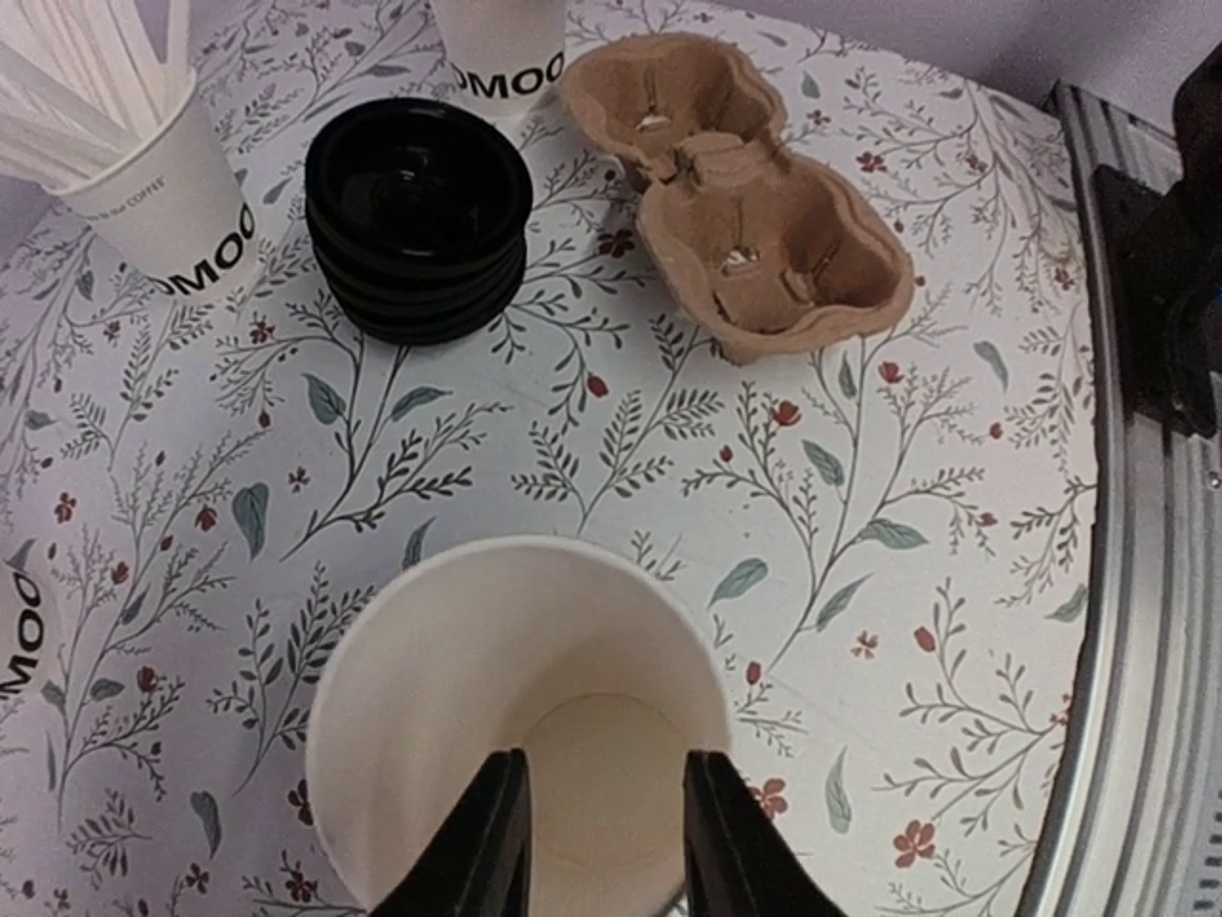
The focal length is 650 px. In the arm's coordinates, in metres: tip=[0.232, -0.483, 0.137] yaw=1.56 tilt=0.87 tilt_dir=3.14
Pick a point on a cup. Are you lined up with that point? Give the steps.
Cup: at (167, 205)
Spot straight below the gripper: (611, 752)
Error right in the picture ≈ -0.197 m
Error up in the picture ≈ 0.202 m
Picture right, in the arm's axes = (cos(yaw), sin(yaw)) = (cos(1.56), sin(1.56)) = (0.011, 1.000)
Picture up, in the arm's axes = (-sin(yaw), cos(yaw)) = (-1.000, 0.011)
Move = error right × picture right + error up × picture up = -0.197 × (0.011, 1.000) + 0.202 × (-1.000, 0.011) = (-0.204, -0.195) m
Goal = tip + move = (0.232, -0.483) + (-0.204, -0.195) = (0.028, -0.678) m
Distance to move = √((-0.204)² + (-0.195)²) = 0.282 m
Lined up (within 0.02 m)? 0.282 ≥ 0.02, so no
